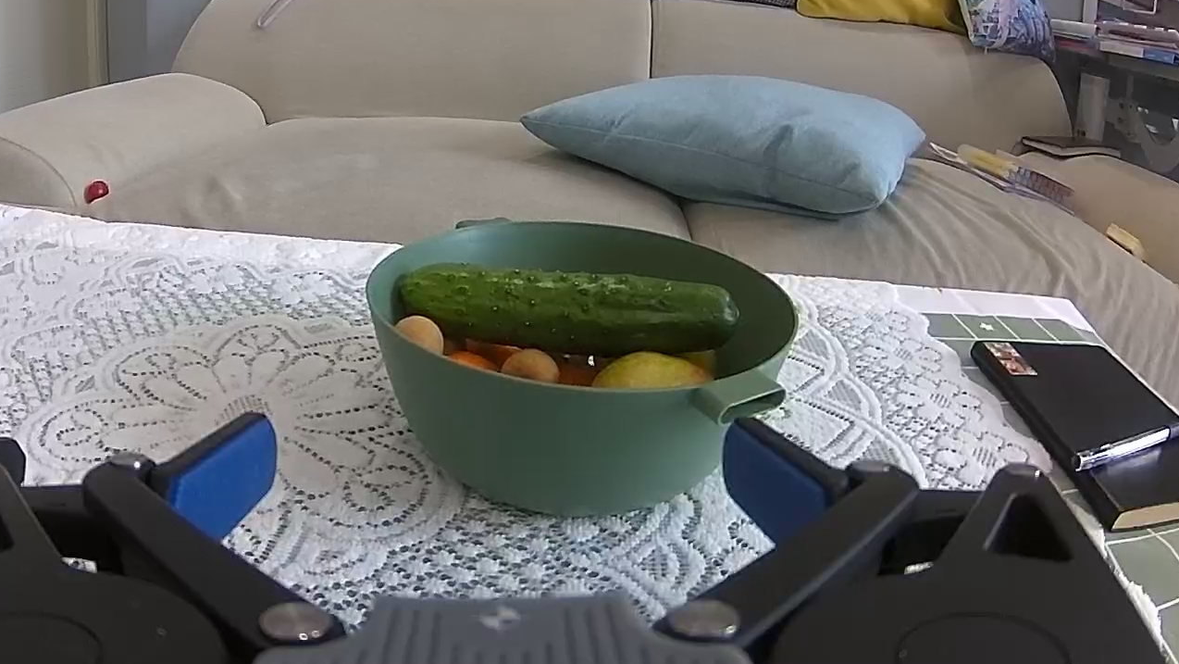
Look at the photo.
Vertical direction in the photo, the cucumber to the green bowl seen at [555, 449]: down.
Left/right direction to push the black notebook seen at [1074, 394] to the green bowl seen at [555, 449]: left.
If the robot picked up the cucumber, it would carry it to the black notebook by moving it to the right in the frame.
Compared with the lemon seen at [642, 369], the black notebook sits to the right in the photo.
